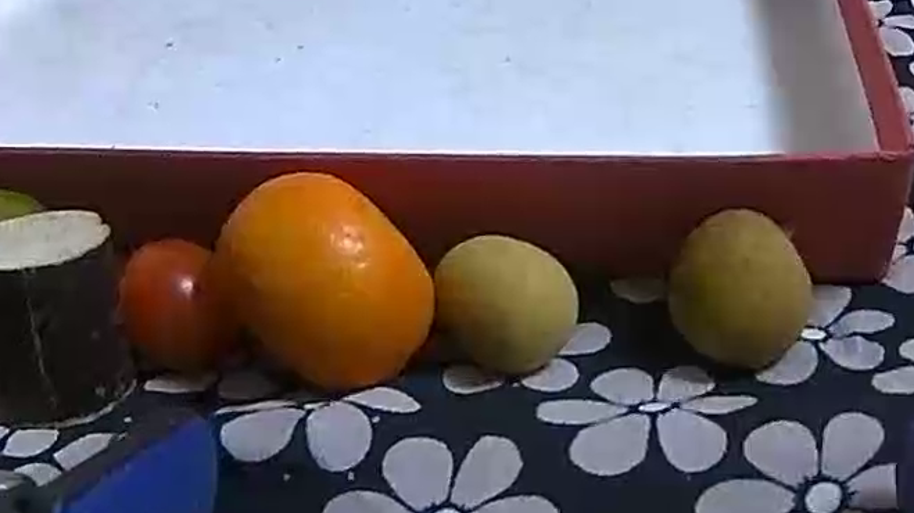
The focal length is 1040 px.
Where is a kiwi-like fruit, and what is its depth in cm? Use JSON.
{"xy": [742, 286], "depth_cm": 19.3}
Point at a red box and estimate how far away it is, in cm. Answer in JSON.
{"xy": [581, 61], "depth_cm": 30.8}
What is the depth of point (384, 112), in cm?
28.6
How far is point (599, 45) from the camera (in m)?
0.317
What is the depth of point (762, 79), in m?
0.296
